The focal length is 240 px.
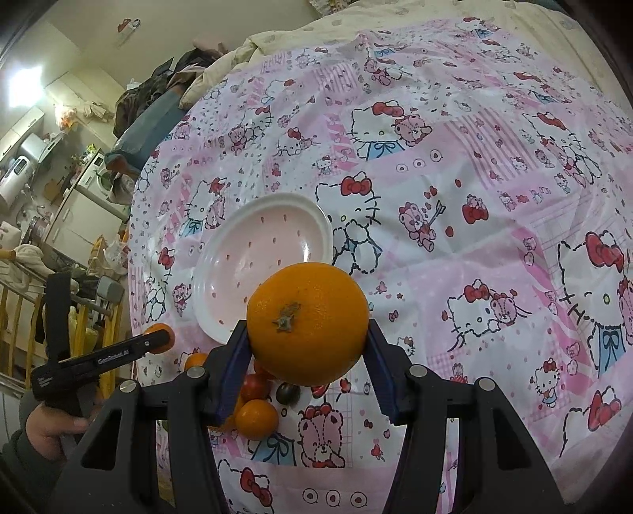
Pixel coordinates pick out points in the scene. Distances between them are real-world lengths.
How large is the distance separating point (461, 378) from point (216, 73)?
1.072 meters

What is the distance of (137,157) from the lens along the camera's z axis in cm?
46.2

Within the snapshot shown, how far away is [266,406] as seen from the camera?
0.196 meters

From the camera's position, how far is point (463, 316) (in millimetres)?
168

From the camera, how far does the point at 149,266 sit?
39.1cm

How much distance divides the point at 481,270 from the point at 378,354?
0.162 metres

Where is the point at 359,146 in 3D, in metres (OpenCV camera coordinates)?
(0.072, -0.160, 0.303)

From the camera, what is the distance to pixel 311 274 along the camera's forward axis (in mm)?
110

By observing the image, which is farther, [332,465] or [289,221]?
[289,221]

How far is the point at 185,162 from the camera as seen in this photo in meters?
0.504

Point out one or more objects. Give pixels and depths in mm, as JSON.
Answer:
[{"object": "mandarin", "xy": [257, 419], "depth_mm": 183}, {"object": "dark plum-like fruit", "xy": [288, 394], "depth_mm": 204}, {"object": "pink Hello Kitty cloth", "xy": [475, 198], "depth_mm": 197}, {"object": "tomato", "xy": [255, 386], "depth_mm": 214}]

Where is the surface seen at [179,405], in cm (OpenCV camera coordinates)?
(-3.7, 4.1, 5.5)

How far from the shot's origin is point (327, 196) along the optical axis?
0.957 ft

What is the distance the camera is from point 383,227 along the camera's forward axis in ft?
0.773

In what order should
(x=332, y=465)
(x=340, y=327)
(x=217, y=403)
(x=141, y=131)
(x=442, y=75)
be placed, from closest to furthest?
(x=217, y=403), (x=340, y=327), (x=332, y=465), (x=442, y=75), (x=141, y=131)

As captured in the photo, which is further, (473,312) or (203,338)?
(203,338)

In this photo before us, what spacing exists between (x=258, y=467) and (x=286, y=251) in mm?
248

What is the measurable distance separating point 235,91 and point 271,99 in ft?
0.660
